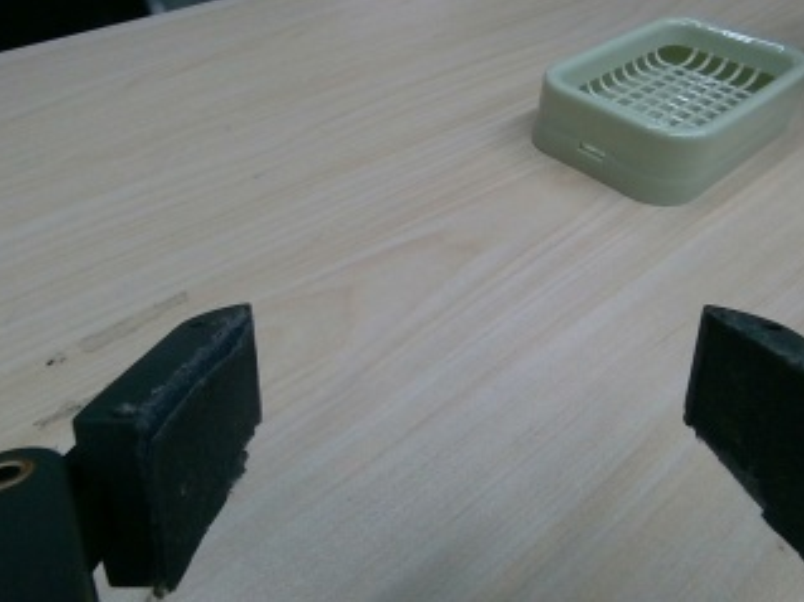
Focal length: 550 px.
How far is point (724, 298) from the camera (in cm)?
20.5
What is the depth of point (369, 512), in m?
0.154
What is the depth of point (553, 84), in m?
0.252
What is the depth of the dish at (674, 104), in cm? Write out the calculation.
Real size ≈ 11.3 cm
Edges: (544, 76), (767, 139)
Apparent size = √((767 − 544)² + (139 − 76)²) = 232 px
Depth = focal length × real size ÷ apparent size = 550 × 11.3 ÷ 232 = 26.8 cm
